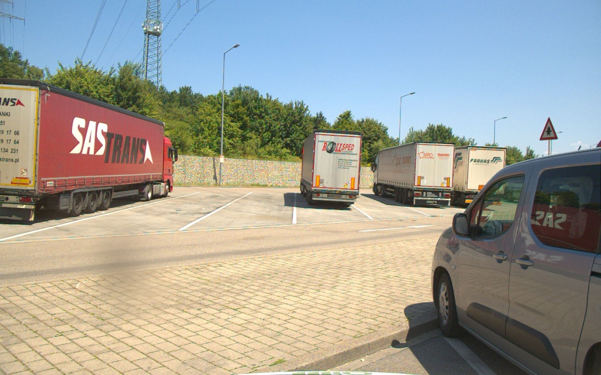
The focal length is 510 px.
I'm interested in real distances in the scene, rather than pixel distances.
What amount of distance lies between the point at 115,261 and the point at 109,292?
316cm

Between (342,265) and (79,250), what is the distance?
5.84m

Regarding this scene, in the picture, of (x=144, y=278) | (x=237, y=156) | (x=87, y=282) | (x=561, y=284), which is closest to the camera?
(x=561, y=284)

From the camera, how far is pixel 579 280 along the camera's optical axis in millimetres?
3026

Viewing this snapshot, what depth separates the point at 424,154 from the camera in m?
32.1

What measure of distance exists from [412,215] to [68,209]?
15858mm

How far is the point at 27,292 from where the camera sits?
592 centimetres

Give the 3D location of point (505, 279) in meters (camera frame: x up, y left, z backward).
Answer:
(-0.72, -1.59, -4.01)

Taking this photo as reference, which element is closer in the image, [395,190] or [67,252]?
[67,252]

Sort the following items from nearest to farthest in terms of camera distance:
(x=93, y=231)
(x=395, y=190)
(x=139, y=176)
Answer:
(x=93, y=231) < (x=139, y=176) < (x=395, y=190)

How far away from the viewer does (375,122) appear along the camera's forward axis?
241ft

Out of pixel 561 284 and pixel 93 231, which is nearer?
pixel 561 284

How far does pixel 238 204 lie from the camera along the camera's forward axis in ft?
87.6

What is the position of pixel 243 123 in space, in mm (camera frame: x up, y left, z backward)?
(6348, 6833, -55598)

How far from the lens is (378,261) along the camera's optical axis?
925cm

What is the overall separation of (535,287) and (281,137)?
187ft

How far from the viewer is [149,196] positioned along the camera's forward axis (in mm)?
26111

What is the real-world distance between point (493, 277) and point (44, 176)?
14.4 m

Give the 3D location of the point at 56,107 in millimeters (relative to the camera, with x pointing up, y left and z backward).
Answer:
(2242, 7637, -15524)

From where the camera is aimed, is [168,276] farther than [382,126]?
No

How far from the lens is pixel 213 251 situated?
35.0 ft

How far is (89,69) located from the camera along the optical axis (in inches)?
1771

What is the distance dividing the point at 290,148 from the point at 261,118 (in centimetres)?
493
